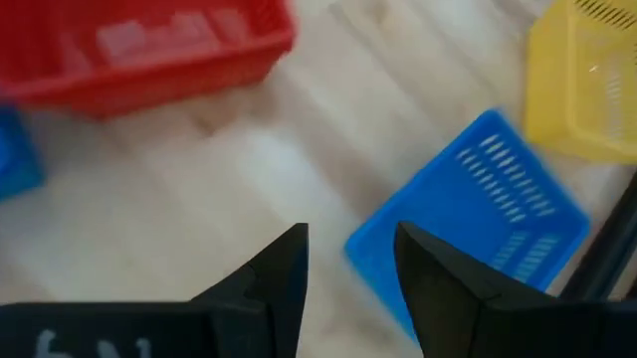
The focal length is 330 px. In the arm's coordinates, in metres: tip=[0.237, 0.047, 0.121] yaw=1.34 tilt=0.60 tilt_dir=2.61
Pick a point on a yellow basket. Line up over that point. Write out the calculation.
Yellow basket: at (584, 51)
Going straight down, the gripper lands at: (300, 243)
Offset right in the picture ≈ 0.294 m
Offset up in the picture ≈ 0.197 m
Picture right, in the arm's axes = (cos(yaw), sin(yaw)) = (cos(1.34), sin(1.34)) = (0.229, 0.973)
Picture up, in the arm's axes = (-sin(yaw), cos(yaw)) = (-0.973, 0.229)
Move = offset right × picture right + offset up × picture up = 0.294 × (0.229, 0.973) + 0.197 × (-0.973, 0.229) = (-0.124, 0.331) m
Target = tip + move = (0.237, 0.047) + (-0.124, 0.331) = (0.113, 0.378) m
Distance to move = √((-0.124)² + 0.331²) = 0.353 m
Already lined up (within 0.02 m)? 0.353 ≥ 0.02, so no
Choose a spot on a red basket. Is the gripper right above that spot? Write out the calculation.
Red basket: at (105, 58)
Going straight down, the gripper lands at: (300, 243)
Offset right in the picture ≈ -0.143 m
Offset up in the picture ≈ 0.126 m
Picture right, in the arm's axes = (cos(yaw), sin(yaw)) = (cos(1.34), sin(1.34)) = (0.229, 0.973)
Picture up, in the arm's axes = (-sin(yaw), cos(yaw)) = (-0.973, 0.229)
Move = offset right × picture right + offset up × picture up = -0.143 × (0.229, 0.973) + 0.126 × (-0.973, 0.229) = (-0.155, -0.110) m
Target = tip + move = (0.237, 0.047) + (-0.155, -0.110) = (0.082, -0.063) m
Distance to move = √((-0.155)² + (-0.110)²) = 0.190 m
Lined up (within 0.02 m)? 0.190 ≥ 0.02, so no
